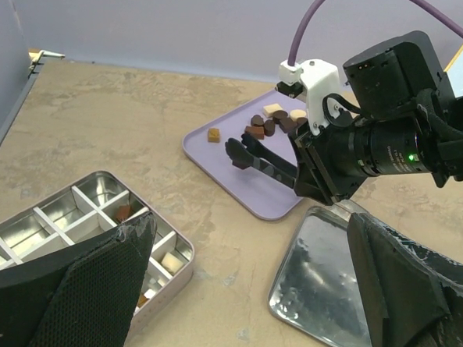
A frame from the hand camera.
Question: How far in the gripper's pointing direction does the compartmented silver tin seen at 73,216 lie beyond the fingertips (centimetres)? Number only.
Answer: 15.5

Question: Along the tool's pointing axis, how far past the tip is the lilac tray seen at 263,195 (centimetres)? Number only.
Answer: 24.5

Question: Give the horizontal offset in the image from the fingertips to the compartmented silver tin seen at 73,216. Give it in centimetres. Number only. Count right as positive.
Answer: -25.2

